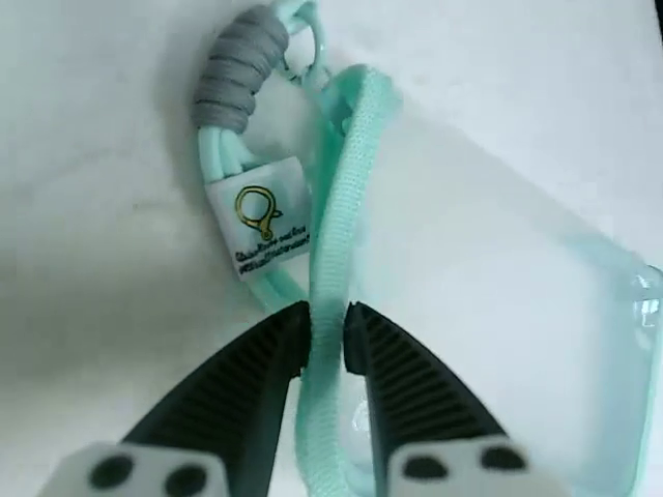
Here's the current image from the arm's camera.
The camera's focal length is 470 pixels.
distance from camera to point (603, 229)? No need to be exact.
Answer: ~240 millimeters
What is the distance between the camera and point (167, 457)? No need to be exact.
Answer: ~75 millimeters
Can you estimate how far point (578, 334) is from point (527, 228)? No need to be exact.
Answer: ~61 millimeters
Which is closest to the camera between point (527, 228) and point (93, 68)?
Answer: point (93, 68)
whats closer to the camera point (24, 124) or point (578, 334)
Answer: point (24, 124)
How far away does point (194, 343) sit from the point where this was shot? No need to be exact.
Answer: ~121 millimeters
Measure how far point (24, 124) and point (93, 68) are from each other. No need to be exact.
Answer: ~21 millimeters
Roughly how far is point (194, 343) from point (167, 457) in the actual scene? No need to be exact.
Answer: ~48 millimeters
